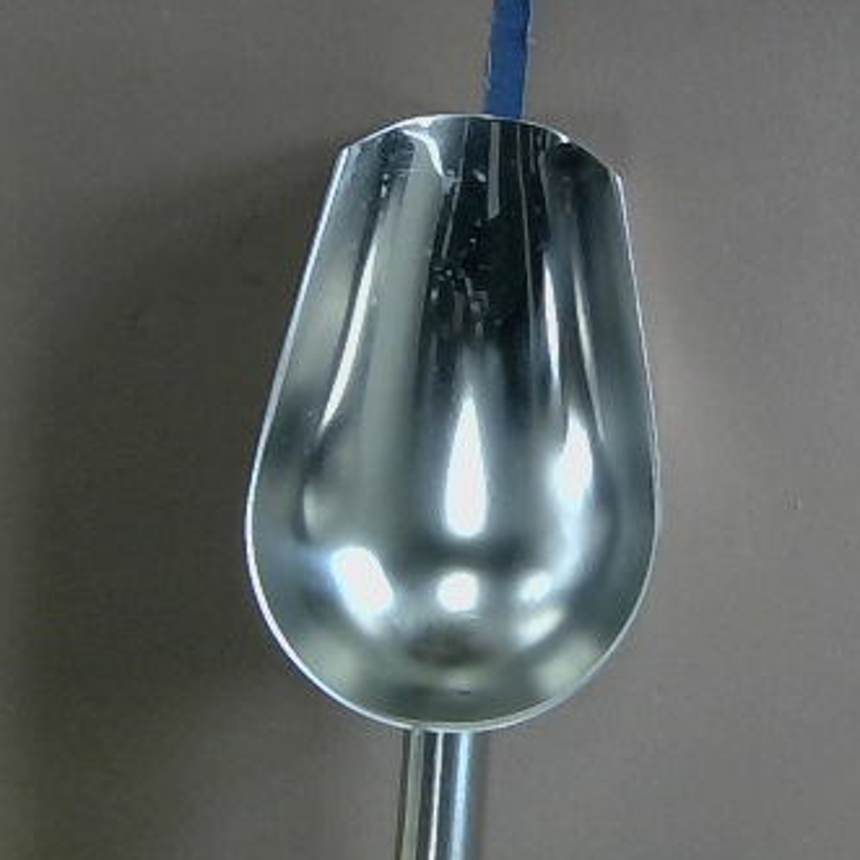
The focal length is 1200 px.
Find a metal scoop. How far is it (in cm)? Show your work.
Position in the image: (450, 515)
Edges: (248, 509), (656, 509)
Size in pixels = 656 - 248 = 408 px
Real size ≈ 9.8 cm
Depth = focal length × real size / size in pixels = 1200 × 9.8 / 408 = 28.8 cm
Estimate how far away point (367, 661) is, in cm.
28.7
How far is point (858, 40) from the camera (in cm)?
31.5
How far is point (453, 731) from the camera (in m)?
0.283
